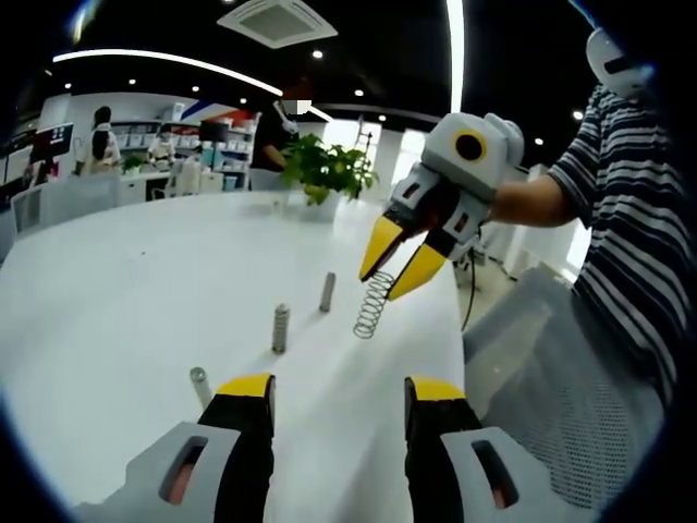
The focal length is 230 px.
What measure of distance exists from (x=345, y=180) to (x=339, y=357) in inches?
27.24

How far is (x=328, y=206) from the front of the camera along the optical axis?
83.5 centimetres

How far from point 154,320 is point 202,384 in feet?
0.545

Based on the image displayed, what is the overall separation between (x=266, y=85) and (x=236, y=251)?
4.949 meters

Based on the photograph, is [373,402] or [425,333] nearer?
[373,402]

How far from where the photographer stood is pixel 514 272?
3611 millimetres

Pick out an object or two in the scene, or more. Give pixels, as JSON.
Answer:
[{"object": "white tabletop", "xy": [131, 283]}]

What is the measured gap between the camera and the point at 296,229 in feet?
2.281

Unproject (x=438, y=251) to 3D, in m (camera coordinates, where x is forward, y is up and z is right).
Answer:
(0.155, 0.014, 0.067)

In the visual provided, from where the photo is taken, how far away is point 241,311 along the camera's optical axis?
0.929ft

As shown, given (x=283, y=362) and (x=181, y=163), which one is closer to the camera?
(x=283, y=362)

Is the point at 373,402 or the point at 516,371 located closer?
the point at 373,402

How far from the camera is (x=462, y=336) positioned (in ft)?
1.159

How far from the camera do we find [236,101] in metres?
3.850

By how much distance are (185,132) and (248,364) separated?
5.312 m

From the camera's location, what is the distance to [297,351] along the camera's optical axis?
0.798ft

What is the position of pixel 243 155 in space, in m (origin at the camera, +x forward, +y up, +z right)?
(4.265, 2.523, -2.219)

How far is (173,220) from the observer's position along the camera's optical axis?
1.828 ft
